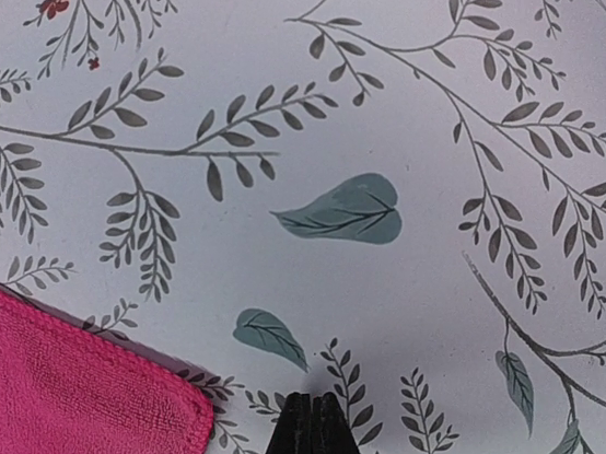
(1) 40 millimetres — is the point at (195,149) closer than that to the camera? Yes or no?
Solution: no
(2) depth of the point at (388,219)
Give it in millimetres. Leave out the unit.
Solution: 95
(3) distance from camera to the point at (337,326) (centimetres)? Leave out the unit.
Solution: 9.7
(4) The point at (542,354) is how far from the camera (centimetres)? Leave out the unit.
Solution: 9.8
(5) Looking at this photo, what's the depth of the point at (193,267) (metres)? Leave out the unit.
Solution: 0.095
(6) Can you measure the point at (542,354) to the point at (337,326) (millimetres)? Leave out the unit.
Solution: 69
